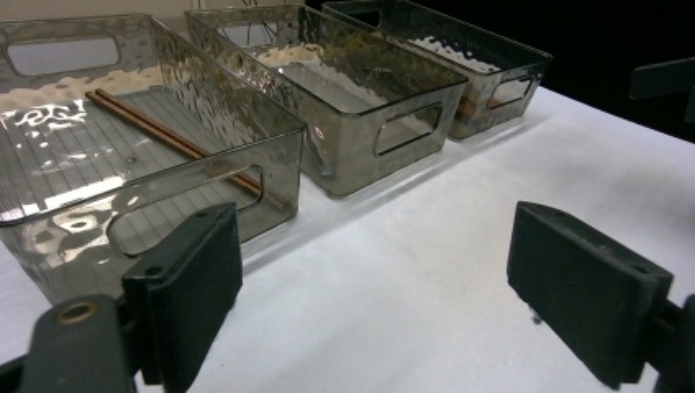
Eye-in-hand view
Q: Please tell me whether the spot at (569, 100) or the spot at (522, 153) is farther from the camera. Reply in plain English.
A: Of the spot at (569, 100) and the spot at (522, 153), the more remote from the camera is the spot at (569, 100).
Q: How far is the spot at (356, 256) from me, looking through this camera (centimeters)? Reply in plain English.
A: The spot at (356, 256) has a depth from the camera of 24.6 cm.
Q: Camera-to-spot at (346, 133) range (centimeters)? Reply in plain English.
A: In this image, the depth of the spot at (346, 133) is roughly 24.6 cm.
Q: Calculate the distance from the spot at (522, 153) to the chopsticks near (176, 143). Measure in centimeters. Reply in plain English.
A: The chopsticks near (176, 143) lie at a distance from the spot at (522, 153) of about 34.9 cm.
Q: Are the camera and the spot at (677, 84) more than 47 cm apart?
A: no
